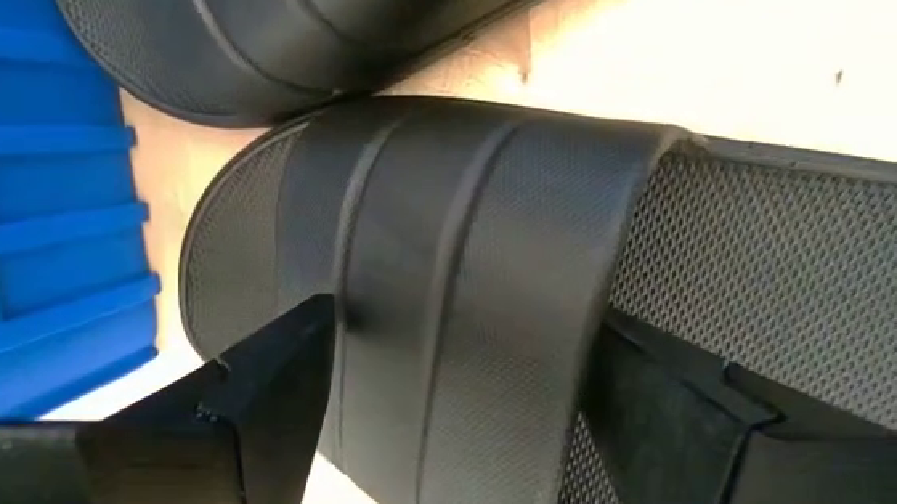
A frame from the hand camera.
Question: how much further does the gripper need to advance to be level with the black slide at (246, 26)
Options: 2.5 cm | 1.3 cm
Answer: 2.5 cm

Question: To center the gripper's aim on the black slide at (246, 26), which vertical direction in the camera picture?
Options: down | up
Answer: up

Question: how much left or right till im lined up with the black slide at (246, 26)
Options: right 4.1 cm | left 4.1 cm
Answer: left 4.1 cm

